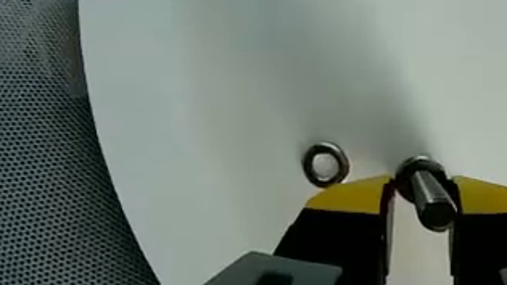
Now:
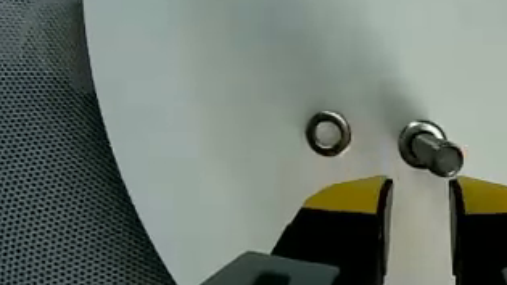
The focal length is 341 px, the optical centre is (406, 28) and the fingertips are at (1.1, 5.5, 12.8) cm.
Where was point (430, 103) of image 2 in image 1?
[433, 112]
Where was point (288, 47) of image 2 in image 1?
[285, 70]
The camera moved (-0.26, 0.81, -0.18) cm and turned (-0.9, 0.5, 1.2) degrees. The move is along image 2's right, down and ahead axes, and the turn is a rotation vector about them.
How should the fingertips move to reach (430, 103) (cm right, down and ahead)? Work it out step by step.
In image 1: (433, 112)
Lens distortion: small
Without the rotation = (433, 112) rotated by (0.9, -0.5, -1.2) degrees = (432, 106)
Shift in y = 106 - 103 = 3 px, too small to triangulate
Estimated depth ~ 14.3 cm
Right of the camera = (x - centre x) * depth / focal length = (430 - 406) * 14.3 / 341 = 1.0 cm
Down from the camera = (y - centre y) * depth / focal length = (103 - 28) * 14.3 / 341 = 3.1 cm
Offset = (right, down, depth) - fingertips = (1.0, 3.1, 14.3) - (1.1, 5.5, 12.8) = (-0.1, -2.4, 1.5) cm
If I closed now, would that point be between the fingertips? no
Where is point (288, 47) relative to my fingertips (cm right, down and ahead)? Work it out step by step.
In image 1: (285, 70)
Lens distortion: too large to triangulate
Estimated depth ~ 14.5 cm
Right of the camera ~ -5.2 cm
Down from the camera ~ 0.8 cm
Offset = (right, down, depth) - fingertips = (-5.2, 0.8, 14.5) - (1.1, 5.5, 12.8) = (-6.3, -4.7, 1.7) cm
If I closed now, would that point be between the fingertips? no
